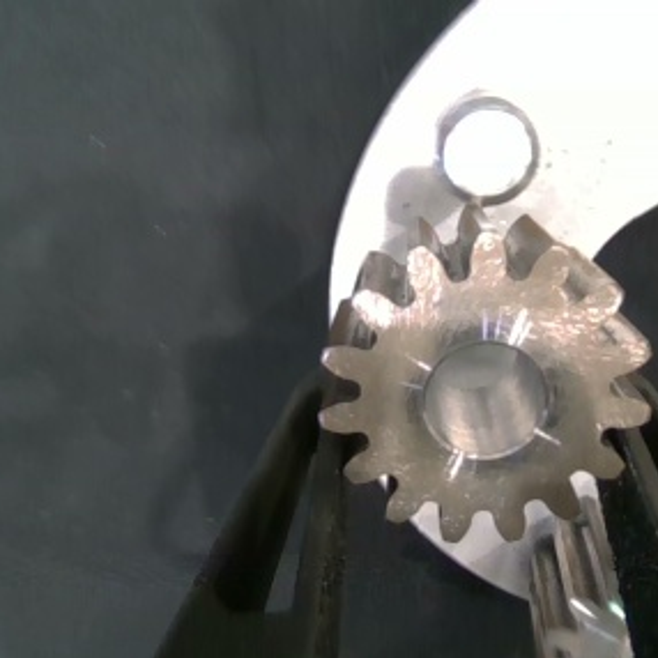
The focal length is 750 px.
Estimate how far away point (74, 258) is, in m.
0.147
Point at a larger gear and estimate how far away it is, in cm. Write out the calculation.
Position in the image: (445, 309)
Endpoints: (360, 324), (604, 432)
Apparent size = sqrt((604 - 360)**2 + (432 - 324)**2) = 267 px
Actual size ~ 3.4 cm
Depth = focal length * actual size / apparent size = 750 * 3.4 / 267 = 9.6 cm
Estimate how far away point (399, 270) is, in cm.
10.4
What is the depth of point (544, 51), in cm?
11.8
